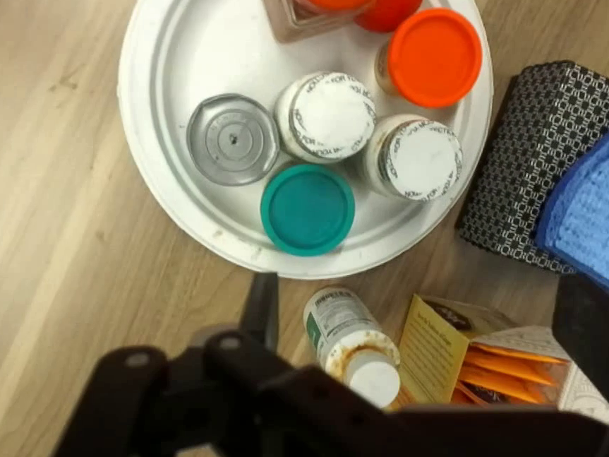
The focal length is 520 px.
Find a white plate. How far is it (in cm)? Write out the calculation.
Location: (201, 51)
Endpoints: (123, 120), (488, 120)
Size in pixels = 488 - 123 = 365 px
Actual size ~ 21.5 cm
Depth = focal length * actual size / size in pixels = 520 * 21.5 / 365 = 30.6 cm
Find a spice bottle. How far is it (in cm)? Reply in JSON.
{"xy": [358, 354], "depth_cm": 26.4}
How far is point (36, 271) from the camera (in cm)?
30.7
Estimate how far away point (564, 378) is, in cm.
29.5
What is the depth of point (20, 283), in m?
0.307
